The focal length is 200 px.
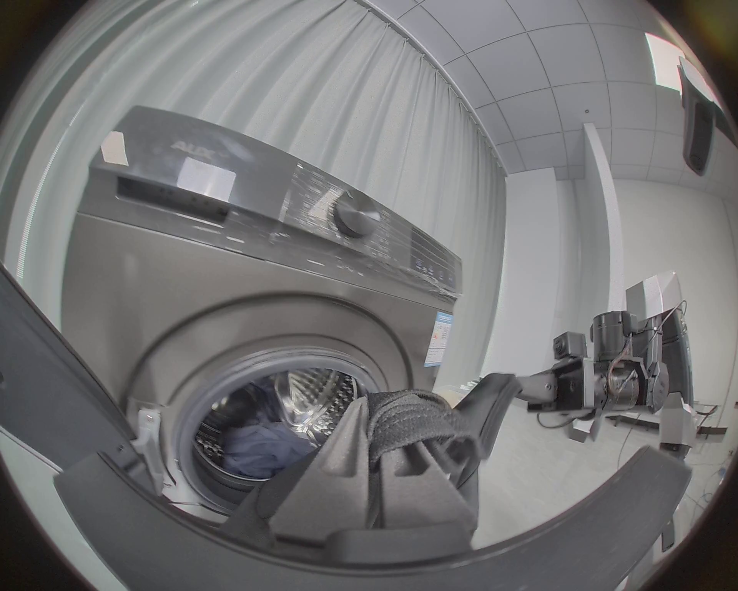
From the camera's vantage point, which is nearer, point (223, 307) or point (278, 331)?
point (223, 307)

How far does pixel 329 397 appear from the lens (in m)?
0.596

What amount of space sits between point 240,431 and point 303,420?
0.721 feet

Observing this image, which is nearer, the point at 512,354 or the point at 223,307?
the point at 223,307

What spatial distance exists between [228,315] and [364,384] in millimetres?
204

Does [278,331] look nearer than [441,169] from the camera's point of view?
Yes

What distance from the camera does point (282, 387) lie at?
47.7 cm

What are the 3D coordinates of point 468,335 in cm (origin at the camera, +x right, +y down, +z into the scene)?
(95.4, 38.8, 178.5)

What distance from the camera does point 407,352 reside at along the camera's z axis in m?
0.327

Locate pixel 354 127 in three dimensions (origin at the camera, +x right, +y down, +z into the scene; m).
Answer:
(-0.073, -0.809, 0.793)

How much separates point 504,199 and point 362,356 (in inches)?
122.09

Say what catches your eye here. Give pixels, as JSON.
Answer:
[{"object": "shirt fabric", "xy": [415, 424]}]

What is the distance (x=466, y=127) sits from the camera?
1.521m

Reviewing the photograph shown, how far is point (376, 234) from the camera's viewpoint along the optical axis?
252 millimetres

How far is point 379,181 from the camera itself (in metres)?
0.916

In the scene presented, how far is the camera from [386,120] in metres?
0.910

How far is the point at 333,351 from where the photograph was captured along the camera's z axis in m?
0.247

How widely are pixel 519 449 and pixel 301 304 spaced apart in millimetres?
1510
